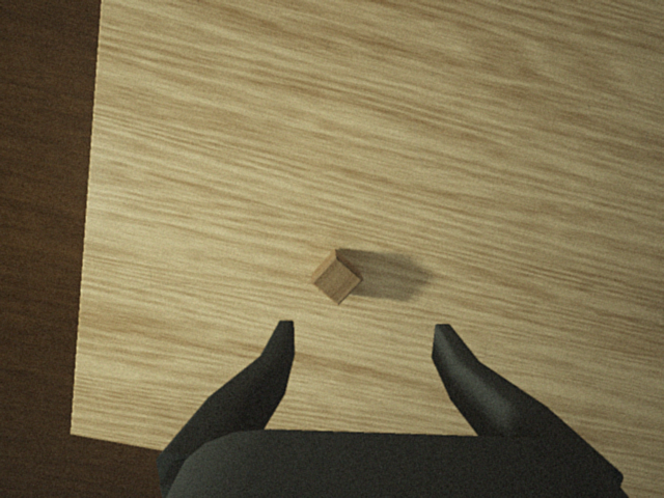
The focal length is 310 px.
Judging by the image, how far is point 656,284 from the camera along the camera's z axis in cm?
23.0

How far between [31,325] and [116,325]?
1.436 m

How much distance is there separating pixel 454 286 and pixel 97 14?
4.555ft

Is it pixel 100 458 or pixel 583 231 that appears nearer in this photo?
pixel 583 231

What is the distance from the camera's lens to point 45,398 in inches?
50.29

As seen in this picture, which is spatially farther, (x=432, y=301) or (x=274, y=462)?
(x=432, y=301)

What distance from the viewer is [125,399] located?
0.801 ft

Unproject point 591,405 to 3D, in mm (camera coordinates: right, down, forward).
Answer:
(213, 128, 251)

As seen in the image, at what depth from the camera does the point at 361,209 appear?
21.5 cm

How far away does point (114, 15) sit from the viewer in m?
0.189

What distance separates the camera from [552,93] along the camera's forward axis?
0.661 ft

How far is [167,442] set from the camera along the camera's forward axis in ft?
0.830

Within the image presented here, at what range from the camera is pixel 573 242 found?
222 mm

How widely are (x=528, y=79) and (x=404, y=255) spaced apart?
14.0 centimetres

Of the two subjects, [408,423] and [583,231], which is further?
[408,423]

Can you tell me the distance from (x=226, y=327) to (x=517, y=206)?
22.9 cm

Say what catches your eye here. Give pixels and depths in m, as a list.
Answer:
- cube (336, 277): 0.200 m

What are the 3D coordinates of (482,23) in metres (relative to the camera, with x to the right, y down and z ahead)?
(0.095, -0.142, 0.192)
